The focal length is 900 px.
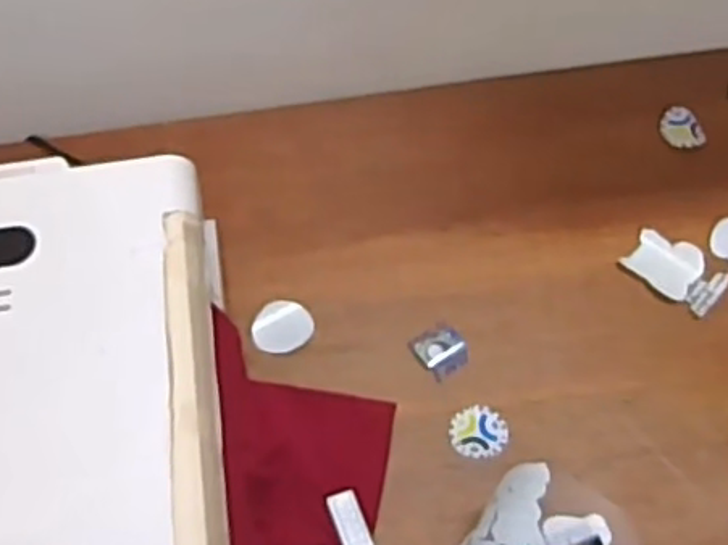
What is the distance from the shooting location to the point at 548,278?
96.2cm

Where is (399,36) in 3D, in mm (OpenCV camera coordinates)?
(44, -295, 1129)

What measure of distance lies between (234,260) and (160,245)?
0.21 metres

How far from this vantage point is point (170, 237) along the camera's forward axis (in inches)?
31.66

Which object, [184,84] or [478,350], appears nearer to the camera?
[478,350]

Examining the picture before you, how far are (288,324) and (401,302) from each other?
124mm

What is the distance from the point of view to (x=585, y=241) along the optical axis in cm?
99.3

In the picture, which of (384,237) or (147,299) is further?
(384,237)

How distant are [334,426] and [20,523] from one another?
1.037 feet

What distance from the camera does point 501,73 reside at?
3.710 feet

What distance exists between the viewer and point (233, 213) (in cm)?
106.4

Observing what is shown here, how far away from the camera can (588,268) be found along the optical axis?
38.21 inches

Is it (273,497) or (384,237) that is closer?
(273,497)

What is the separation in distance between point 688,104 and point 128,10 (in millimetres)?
684

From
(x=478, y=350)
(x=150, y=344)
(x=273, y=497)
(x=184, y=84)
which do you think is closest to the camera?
(x=150, y=344)

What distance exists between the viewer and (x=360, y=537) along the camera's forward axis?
2.740 feet

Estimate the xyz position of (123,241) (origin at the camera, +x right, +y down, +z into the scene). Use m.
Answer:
(-0.216, -0.028, 0.803)

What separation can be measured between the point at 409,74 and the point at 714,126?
370 millimetres

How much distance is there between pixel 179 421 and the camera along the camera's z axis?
714mm

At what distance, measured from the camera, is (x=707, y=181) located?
104.2cm

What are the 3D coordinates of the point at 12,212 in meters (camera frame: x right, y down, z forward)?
(-0.325, -0.056, 0.822)

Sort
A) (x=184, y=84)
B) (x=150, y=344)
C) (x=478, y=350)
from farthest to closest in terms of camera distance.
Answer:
(x=184, y=84) → (x=478, y=350) → (x=150, y=344)

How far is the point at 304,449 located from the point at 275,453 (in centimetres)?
3.0
